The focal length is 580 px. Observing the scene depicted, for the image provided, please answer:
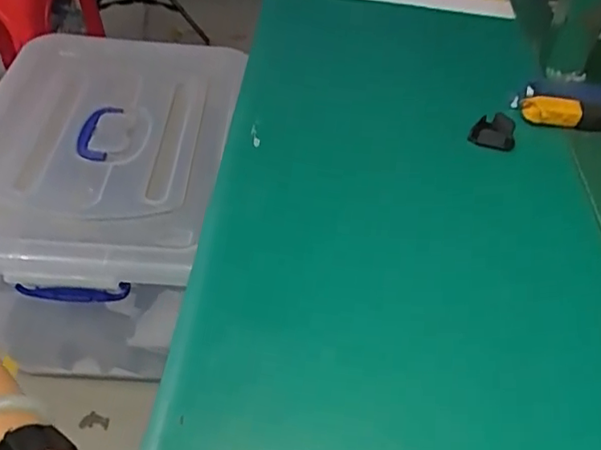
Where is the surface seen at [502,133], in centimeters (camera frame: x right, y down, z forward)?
(17.8, -8.0, 51.4)

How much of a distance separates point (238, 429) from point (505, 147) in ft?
1.872

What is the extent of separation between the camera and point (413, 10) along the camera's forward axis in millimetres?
704

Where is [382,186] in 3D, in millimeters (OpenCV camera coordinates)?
(148, -69, 1060)

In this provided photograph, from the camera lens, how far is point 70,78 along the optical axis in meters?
1.071

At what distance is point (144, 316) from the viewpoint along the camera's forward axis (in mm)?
1040

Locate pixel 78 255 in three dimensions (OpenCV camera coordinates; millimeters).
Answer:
(-321, 45, 843)

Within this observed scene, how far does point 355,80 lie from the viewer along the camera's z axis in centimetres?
87.7

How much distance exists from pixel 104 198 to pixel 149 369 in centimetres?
35.8

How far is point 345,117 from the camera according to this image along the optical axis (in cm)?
97.2

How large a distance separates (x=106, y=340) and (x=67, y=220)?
10.15 inches

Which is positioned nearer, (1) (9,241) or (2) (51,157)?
(1) (9,241)

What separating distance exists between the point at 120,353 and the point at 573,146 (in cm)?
83.6

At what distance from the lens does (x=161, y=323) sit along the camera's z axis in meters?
1.036

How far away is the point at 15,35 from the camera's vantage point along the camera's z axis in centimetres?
141.6

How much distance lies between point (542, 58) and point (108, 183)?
2.225 ft

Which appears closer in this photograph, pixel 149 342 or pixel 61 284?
pixel 61 284

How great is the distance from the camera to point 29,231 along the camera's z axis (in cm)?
86.9

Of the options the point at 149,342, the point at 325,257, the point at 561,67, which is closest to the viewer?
the point at 561,67

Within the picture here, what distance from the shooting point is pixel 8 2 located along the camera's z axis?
1.361m

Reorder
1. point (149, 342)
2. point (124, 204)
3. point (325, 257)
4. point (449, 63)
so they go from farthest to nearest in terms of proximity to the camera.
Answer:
point (325, 257) > point (149, 342) > point (124, 204) > point (449, 63)

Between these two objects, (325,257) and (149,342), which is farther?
(325,257)

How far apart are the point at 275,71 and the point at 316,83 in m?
0.080
